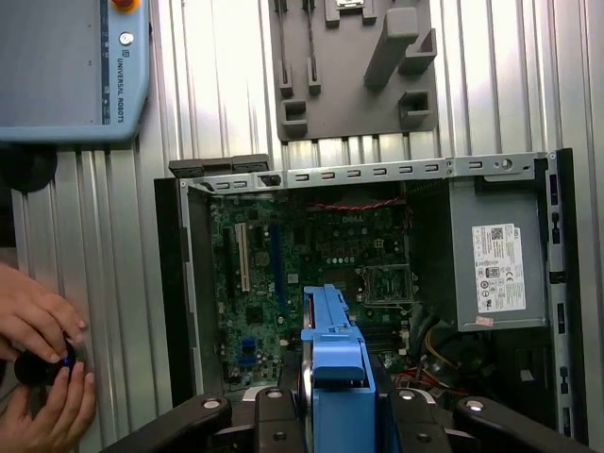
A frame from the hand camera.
Need to know the nearer one: the pendant at (66,66) or the disk at (335,354). -> the disk
Need to know the nearer one: the spot at pixel (181,363) or the spot at pixel (261,367). -> the spot at pixel (181,363)
Need to know the nearer one: the spot at pixel (313,32) or the spot at pixel (444,277). -> the spot at pixel (444,277)
I need to know: is the spot at pixel (170,109) over 0.2 meters from the camera? -> yes
what is distance of the spot at pixel (230,71) to the camera -> 0.494 meters
please estimate depth for the spot at pixel (409,382) -> 0.459 meters
